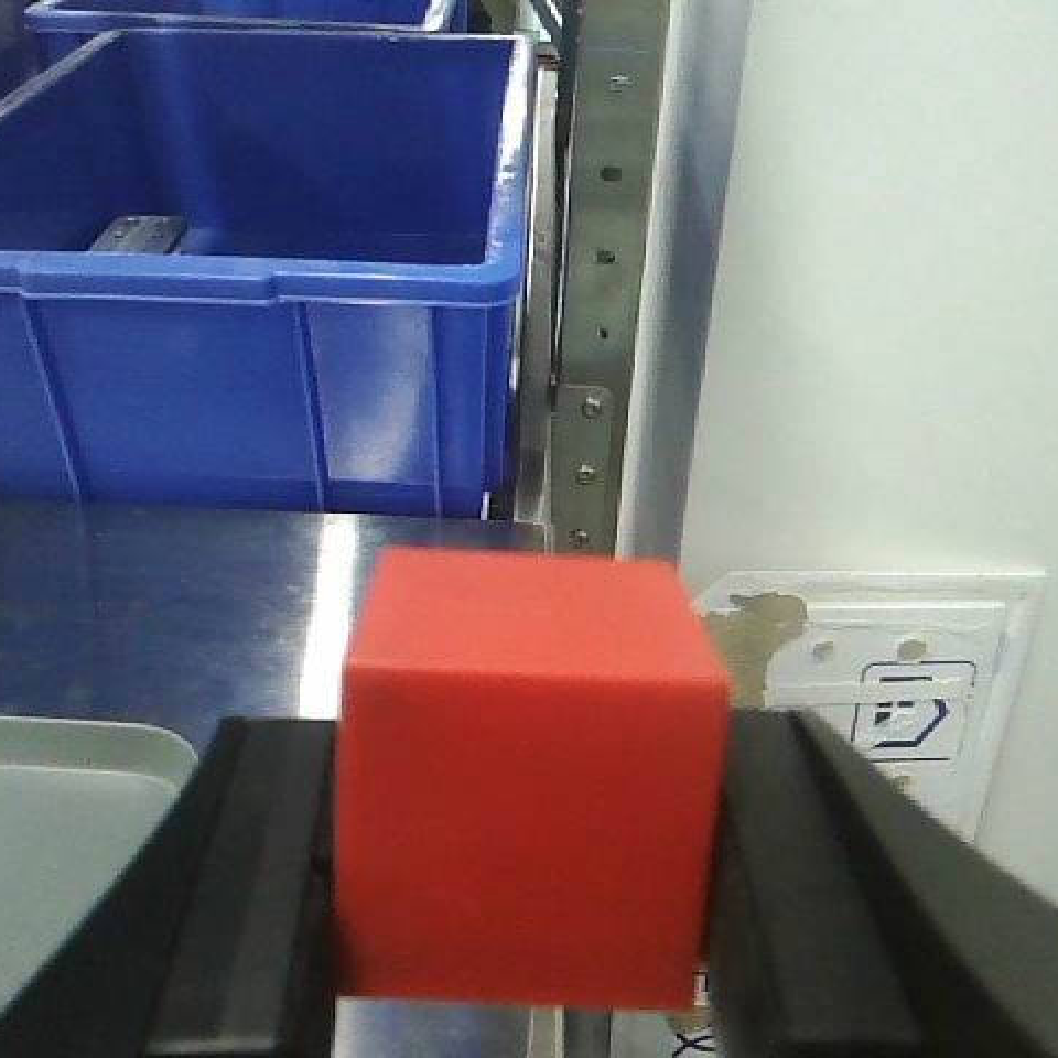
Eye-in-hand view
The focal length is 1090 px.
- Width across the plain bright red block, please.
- About 3.3 cm across.
